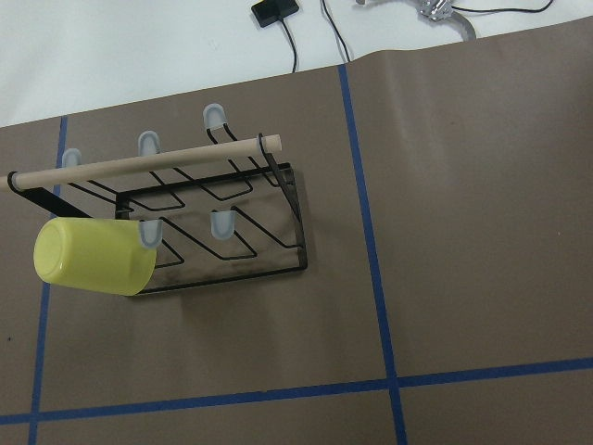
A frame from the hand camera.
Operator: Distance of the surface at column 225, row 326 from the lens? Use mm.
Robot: 486 mm
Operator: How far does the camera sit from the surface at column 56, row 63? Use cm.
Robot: 80.0 cm
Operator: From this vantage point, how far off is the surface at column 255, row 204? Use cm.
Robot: 53.0 cm
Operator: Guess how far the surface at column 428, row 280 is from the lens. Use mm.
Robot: 467 mm
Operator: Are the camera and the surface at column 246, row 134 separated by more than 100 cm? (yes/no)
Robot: no
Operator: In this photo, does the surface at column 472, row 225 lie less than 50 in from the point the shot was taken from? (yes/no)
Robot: yes
